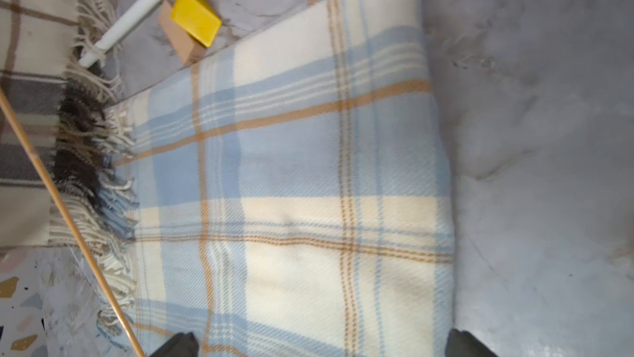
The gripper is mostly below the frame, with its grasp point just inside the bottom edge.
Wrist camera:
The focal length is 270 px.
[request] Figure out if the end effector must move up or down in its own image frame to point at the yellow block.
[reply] Up
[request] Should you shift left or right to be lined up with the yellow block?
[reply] Left
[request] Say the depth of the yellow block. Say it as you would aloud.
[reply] Twenty-six centimetres
